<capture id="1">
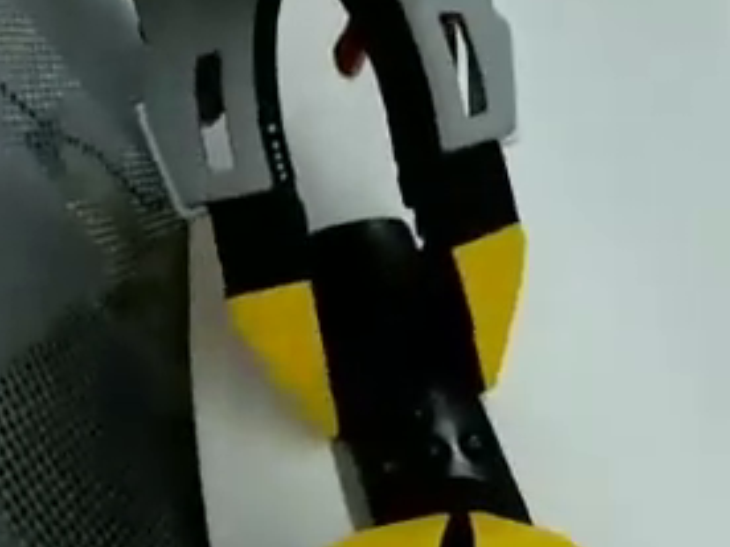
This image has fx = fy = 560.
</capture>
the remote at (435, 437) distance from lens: 141 millimeters
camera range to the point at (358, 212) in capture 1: 216 millimeters
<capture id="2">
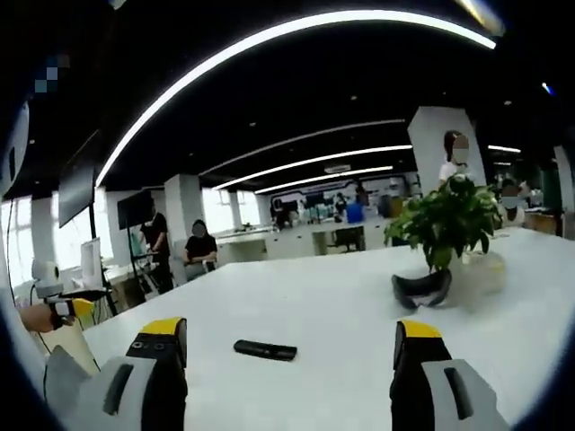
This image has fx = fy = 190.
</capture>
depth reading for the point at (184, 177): 3726 millimeters
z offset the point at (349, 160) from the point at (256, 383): 4686 millimeters
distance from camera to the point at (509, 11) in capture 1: 328 millimeters
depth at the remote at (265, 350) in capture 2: 344 millimeters
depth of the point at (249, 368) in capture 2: 305 millimeters
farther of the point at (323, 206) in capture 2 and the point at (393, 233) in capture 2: the point at (323, 206) in capture 2
